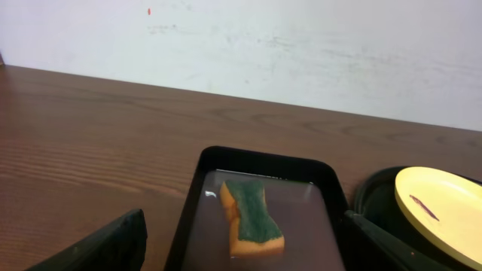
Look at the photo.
[request] What's the depth of the sponge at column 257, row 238 in this frame in mm? No need to be exact.
[reply] 246 mm
[request] what's the side-to-side gap from the fingers to the sponge
Report lengths in mm. No need to be exact.
[reply] 15 mm right
[request] In the wrist cam view, is the sponge up or down from where the gripper points, and by how much in mm? No need to be exact.
[reply] 129 mm down
